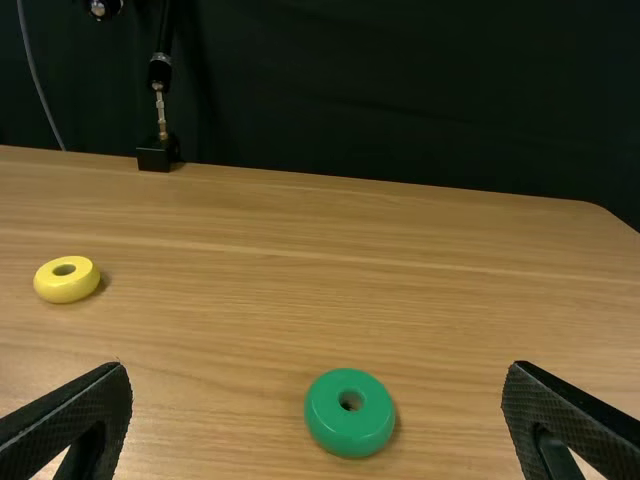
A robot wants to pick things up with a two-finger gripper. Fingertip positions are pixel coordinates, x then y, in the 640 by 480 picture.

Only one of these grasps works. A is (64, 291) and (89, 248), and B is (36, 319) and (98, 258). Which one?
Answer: B

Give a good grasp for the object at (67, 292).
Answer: [[21, 298], [113, 273]]

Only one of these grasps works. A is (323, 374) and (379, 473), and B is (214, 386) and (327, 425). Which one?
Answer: A

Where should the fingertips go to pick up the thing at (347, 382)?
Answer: [[289, 402], [408, 437]]

